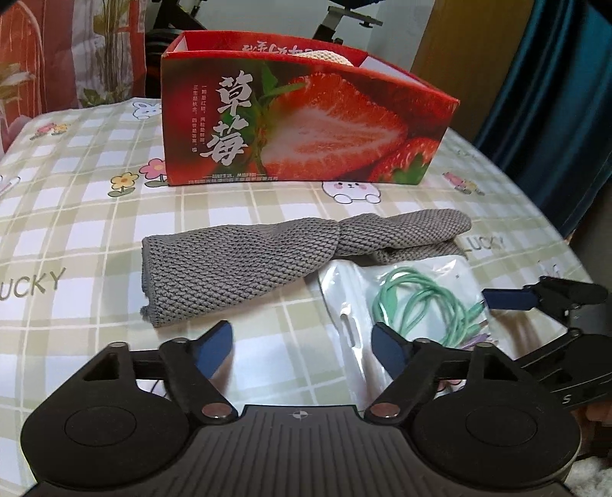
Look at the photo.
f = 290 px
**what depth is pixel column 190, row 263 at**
About 6.4 in

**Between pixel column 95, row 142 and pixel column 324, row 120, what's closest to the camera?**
Pixel column 324, row 120

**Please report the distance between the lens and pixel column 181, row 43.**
About 9.9 in

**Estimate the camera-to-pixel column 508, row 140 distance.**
About 28.3 in

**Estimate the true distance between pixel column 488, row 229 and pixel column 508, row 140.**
About 27.9 in

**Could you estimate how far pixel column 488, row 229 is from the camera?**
About 12.6 in

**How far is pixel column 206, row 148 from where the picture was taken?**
About 9.1 in

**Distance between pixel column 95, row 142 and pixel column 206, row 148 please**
About 7.8 in

